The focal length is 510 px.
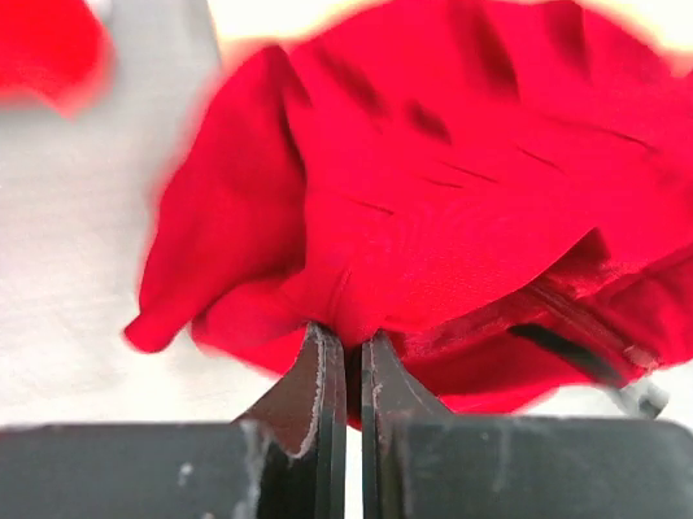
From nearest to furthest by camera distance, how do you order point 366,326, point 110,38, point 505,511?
point 505,511 → point 366,326 → point 110,38

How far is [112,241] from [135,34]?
0.529ft

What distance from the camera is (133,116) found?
0.389 meters

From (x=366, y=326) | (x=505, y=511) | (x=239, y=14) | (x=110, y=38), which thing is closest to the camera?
(x=505, y=511)

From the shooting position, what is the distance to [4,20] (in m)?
0.271

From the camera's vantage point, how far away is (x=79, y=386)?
1.172 feet

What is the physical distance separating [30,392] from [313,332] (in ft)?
1.024

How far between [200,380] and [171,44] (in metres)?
0.257

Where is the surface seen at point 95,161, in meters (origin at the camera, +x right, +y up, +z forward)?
(-0.184, 0.072, 0.380)

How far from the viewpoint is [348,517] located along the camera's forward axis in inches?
14.58

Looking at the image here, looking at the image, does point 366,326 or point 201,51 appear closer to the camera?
point 366,326

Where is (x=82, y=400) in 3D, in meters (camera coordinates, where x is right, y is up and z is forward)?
(-0.184, -0.098, 0.356)

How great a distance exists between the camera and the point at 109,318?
366 mm

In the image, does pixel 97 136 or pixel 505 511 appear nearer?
pixel 505 511

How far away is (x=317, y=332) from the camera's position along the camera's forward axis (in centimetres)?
13.2

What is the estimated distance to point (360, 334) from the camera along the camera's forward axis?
12.9cm

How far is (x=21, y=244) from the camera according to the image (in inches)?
14.36

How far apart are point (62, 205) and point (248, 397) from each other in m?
0.193

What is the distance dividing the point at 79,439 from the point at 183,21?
0.433 meters

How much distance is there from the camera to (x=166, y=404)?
1.193 ft

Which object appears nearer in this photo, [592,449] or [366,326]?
[592,449]

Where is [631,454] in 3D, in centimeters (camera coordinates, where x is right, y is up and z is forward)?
(1.9, -1.3, 3.2)

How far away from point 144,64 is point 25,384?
0.814 feet
